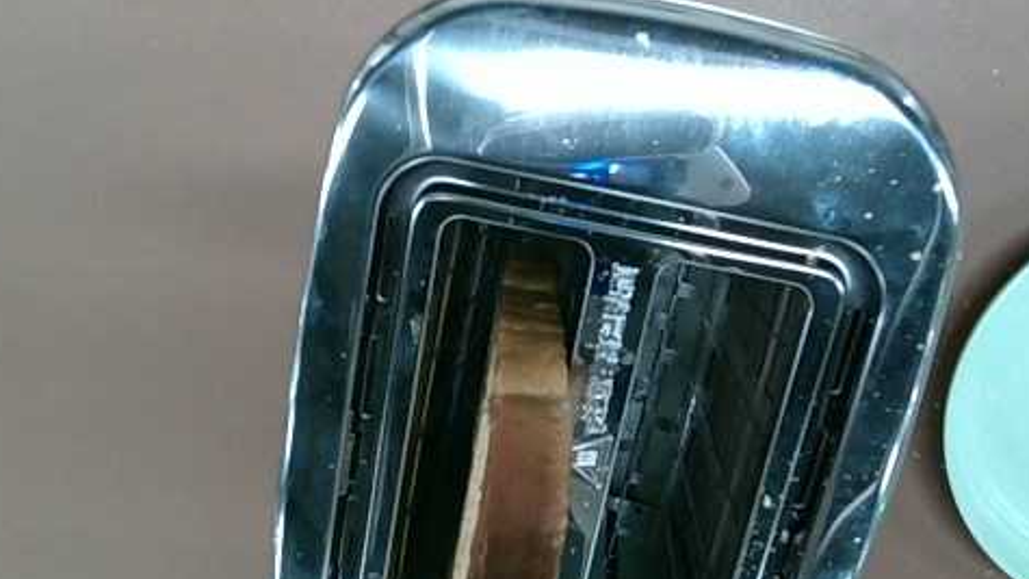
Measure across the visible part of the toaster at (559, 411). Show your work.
Physical size ≈ 14.9 cm
Edges: (295, 366), (893, 468)
Size in pixels = sqrt((893 - 295)^2 + (468 - 366)^2) = 607 px
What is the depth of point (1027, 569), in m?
0.38
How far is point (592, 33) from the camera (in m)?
0.18
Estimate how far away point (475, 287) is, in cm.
21.9
